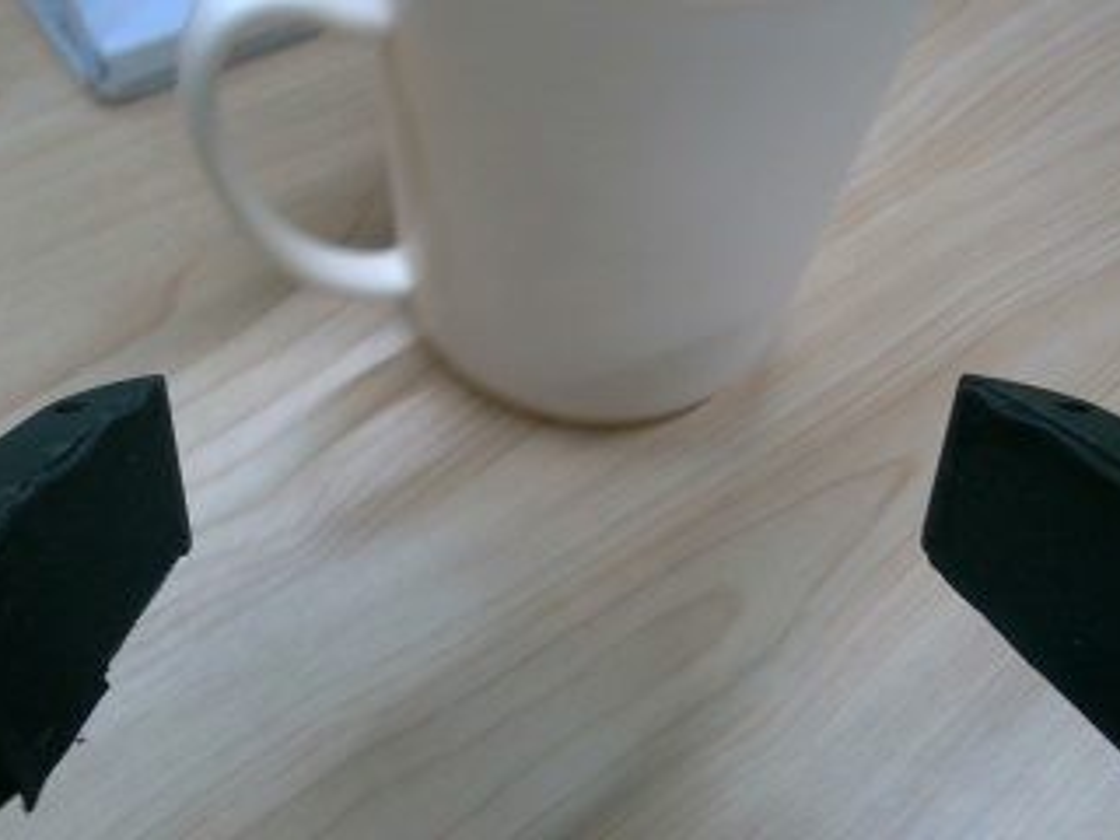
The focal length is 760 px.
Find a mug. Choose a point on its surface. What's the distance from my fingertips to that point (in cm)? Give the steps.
Where the fingertips would meet: at (568, 433), depth ~ 11.2 cm
Mug: at (628, 134), depth ~ 10.4 cm
Forward = object depth - fingertip depth = 10.4 - 11.2 = -0.8 cm
Right of the fingertips ~ 0.8 cm
Down from the fingertips ~ -4.1 cm
Straight-line distance = sqrt(forward**2 + right**2 + down**2) = sqrt((-0.8)**2 + 0.8**2 + (-4.1)**2) = 4.3 cm
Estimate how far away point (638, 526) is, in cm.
14.8
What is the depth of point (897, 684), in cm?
13.1
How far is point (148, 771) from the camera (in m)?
0.123
